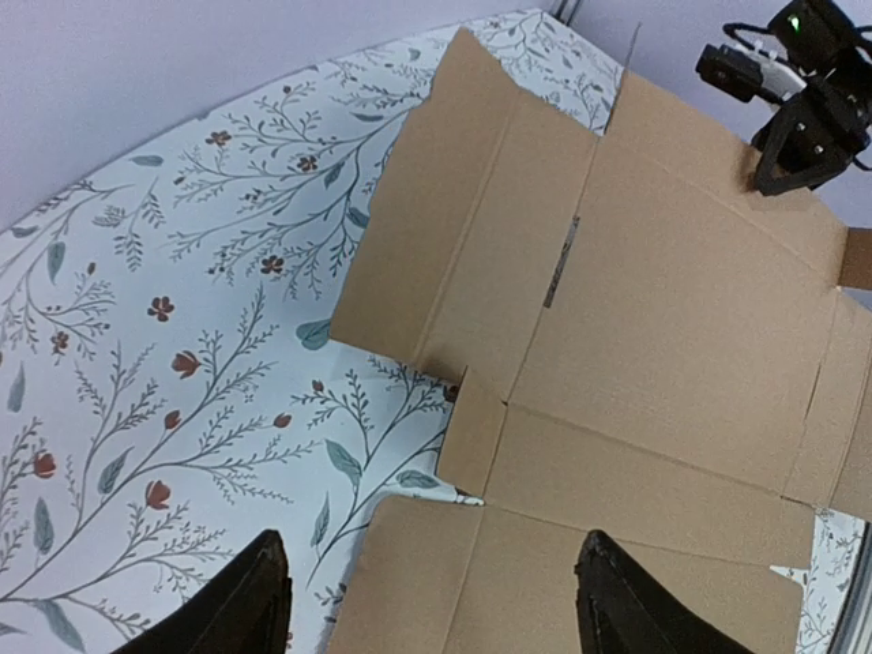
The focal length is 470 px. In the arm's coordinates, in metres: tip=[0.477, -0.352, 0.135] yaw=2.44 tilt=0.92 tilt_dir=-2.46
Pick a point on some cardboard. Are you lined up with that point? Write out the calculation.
Cardboard: pixel (676, 409)
Going straight down, the gripper lands at: (365, 544)
Error right in the picture ≈ 0.190 m
Error up in the picture ≈ 0.074 m
Picture right, in the arm's axes = (cos(yaw), sin(yaw)) = (cos(2.44), sin(2.44)) = (-0.764, 0.645)
Picture up, in the arm's axes = (-sin(yaw), cos(yaw)) = (-0.645, -0.764)
Move = error right * picture right + error up * picture up = 0.190 * (-0.764, 0.645) + 0.074 * (-0.645, -0.764) = (-0.193, 0.066) m
Target = tip + move = (0.477, -0.352) + (-0.193, 0.066) = (0.284, -0.286) m
Length of the move = sqrt((-0.193)^2 + 0.066^2) = 0.204 m
Lined up (within 0.02 m)? 0.204 >= 0.02, so no
